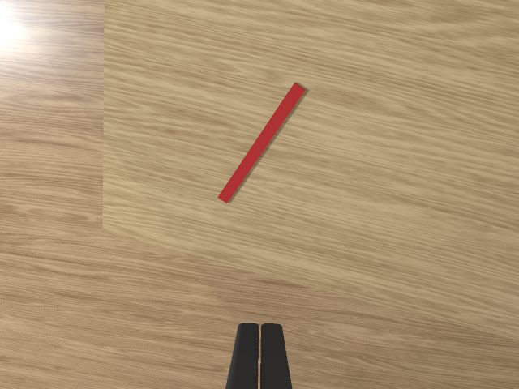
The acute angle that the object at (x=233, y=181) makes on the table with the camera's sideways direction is 57 degrees.
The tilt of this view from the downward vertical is 26 degrees.
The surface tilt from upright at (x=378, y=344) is 90 degrees.
